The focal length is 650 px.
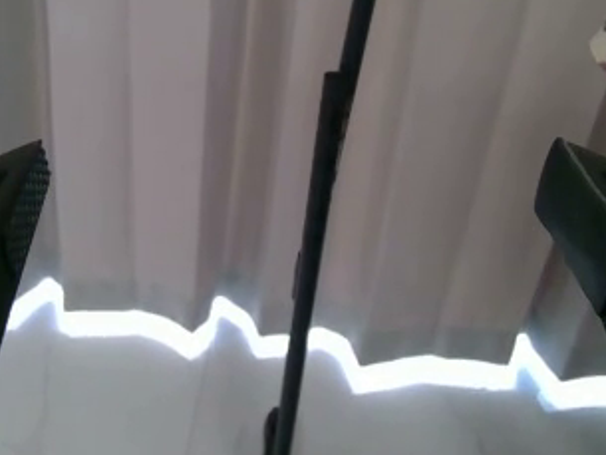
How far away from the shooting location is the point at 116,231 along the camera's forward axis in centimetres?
121.9

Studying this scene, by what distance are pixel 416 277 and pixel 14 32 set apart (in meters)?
0.857

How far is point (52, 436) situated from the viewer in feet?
3.598

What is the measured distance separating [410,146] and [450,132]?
0.230 feet

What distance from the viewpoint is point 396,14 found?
102.0 centimetres

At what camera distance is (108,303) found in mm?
1301

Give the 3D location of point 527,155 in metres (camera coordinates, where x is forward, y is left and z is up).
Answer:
(1.152, -0.382, 0.126)

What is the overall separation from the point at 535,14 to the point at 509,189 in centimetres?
31.8

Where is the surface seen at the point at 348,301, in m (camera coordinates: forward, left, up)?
(1.331, -0.086, -0.145)

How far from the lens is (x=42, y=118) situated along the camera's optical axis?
1.084 m

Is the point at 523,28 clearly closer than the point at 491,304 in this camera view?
Yes

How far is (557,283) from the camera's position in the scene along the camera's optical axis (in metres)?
1.270

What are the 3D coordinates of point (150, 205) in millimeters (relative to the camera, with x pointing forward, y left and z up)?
(1188, 288, 42)

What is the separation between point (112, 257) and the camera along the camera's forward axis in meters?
1.248

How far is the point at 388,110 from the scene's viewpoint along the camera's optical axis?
1115 millimetres

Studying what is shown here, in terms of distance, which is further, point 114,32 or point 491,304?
point 491,304

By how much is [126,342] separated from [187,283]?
0.551 feet

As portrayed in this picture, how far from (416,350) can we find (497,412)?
0.608 feet

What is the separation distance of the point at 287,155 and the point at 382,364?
47.7 centimetres

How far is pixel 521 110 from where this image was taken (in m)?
1.104
